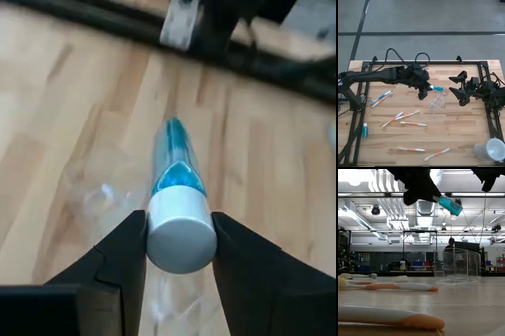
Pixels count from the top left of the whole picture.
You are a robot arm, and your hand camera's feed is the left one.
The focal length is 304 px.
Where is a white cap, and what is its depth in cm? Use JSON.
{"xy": [181, 230], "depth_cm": 9.0}
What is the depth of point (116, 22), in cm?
49.0
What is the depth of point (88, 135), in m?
0.396
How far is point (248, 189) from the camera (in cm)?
40.8
